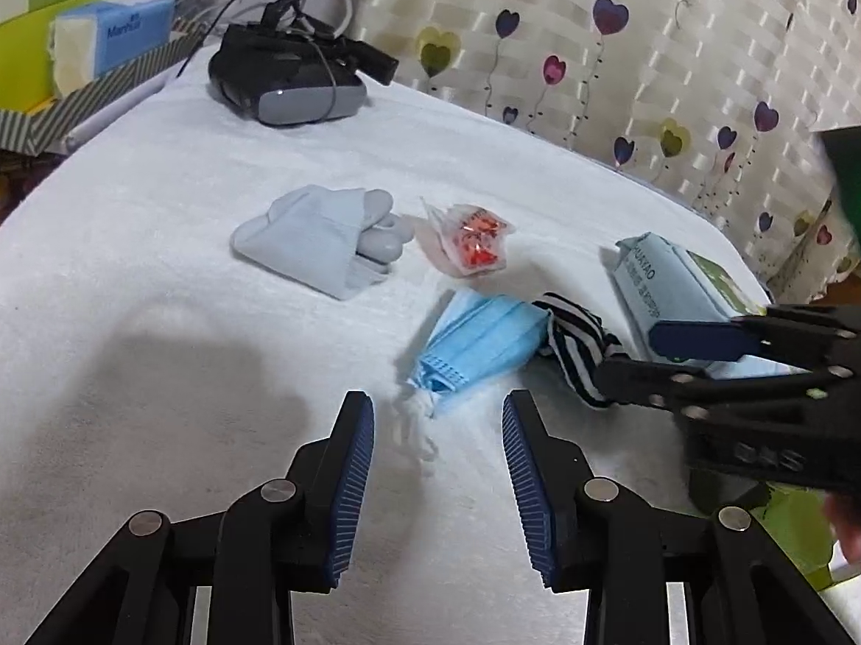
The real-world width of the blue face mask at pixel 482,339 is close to 4.4 centimetres.
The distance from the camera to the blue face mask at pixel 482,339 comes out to 21.1 centimetres.
